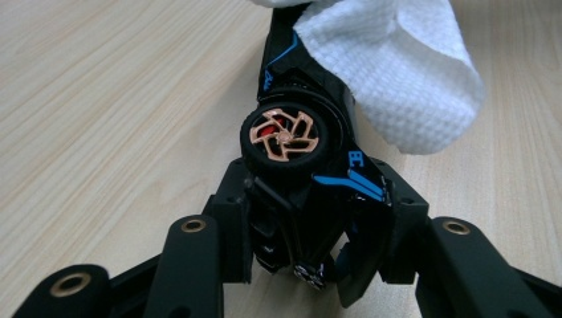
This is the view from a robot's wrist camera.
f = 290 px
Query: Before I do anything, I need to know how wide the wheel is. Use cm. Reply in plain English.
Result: roughly 2.4 cm
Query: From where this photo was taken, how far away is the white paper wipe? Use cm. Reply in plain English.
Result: About 10.2 cm.
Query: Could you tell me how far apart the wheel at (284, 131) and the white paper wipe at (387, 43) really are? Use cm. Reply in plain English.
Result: The distance is about 5.3 cm.
